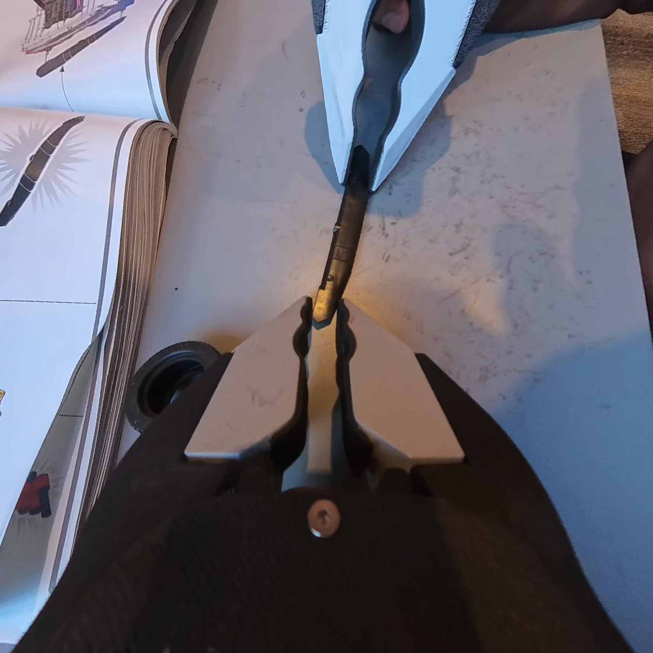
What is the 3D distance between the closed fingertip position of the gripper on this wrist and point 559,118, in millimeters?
204

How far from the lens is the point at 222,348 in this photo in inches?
5.85

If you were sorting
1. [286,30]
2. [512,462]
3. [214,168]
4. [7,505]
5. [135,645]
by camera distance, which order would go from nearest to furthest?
[135,645]
[512,462]
[7,505]
[214,168]
[286,30]

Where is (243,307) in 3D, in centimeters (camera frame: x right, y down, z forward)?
(-4.7, -1.1, 15.4)

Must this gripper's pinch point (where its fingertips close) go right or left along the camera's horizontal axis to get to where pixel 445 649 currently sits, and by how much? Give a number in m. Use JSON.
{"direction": "right", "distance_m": 0.016}

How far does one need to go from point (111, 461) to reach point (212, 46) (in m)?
0.28

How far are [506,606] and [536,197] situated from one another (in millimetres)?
207

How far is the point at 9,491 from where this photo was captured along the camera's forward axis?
0.12 m

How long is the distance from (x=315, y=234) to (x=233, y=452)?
0.434 ft

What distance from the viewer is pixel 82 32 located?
0.17m

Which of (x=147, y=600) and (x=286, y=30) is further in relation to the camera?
(x=286, y=30)

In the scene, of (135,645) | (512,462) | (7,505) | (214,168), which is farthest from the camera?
(214,168)

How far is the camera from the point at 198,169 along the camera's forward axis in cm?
17.4

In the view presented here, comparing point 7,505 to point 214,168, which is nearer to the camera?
point 7,505

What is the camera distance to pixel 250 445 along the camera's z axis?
6.6cm

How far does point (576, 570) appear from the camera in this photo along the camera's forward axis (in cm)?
4.7

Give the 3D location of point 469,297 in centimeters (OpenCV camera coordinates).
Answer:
(8.1, -1.6, 15.6)

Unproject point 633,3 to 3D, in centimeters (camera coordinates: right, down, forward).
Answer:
(22.8, -23.9, 20.3)

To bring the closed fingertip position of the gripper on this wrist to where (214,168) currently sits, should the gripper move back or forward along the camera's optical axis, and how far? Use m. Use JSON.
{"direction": "forward", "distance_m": 0.022}

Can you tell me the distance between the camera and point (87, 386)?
0.12m

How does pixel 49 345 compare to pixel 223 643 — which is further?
pixel 49 345

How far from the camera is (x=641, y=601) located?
4.84 inches

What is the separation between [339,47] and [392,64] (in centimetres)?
9.5

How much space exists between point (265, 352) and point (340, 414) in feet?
0.21

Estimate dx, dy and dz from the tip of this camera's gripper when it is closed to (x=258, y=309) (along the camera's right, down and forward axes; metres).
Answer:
(-0.038, 0.006, 0.002)

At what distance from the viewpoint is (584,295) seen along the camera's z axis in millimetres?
156
